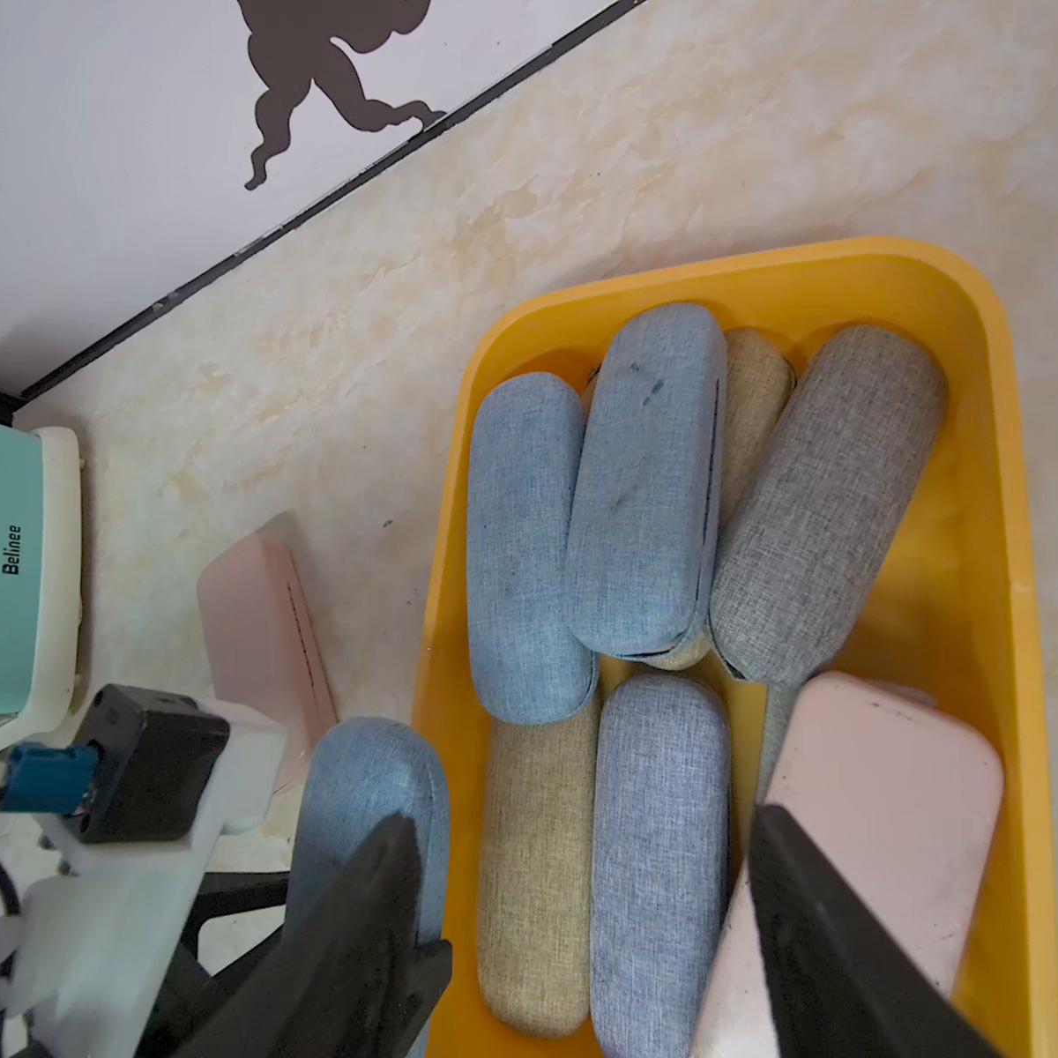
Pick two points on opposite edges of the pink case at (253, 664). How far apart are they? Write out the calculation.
True span ≈ 7.9 cm
Edges: (212, 676), (316, 647)
Span in pixels = √((316 - 212)² + (676 - 647)²) = 108 px
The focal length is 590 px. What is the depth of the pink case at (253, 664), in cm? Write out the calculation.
Depth = focal length · true span / span in pixels = 590 · 7.9 / 108 = 43.2 cm
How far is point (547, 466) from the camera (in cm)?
28.6
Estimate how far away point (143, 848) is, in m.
0.164
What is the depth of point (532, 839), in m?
0.292
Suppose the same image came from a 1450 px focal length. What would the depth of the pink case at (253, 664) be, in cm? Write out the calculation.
Depth = focal length · true span / span in pixels = 1450 · 7.9 / 108 = 106.1 cm
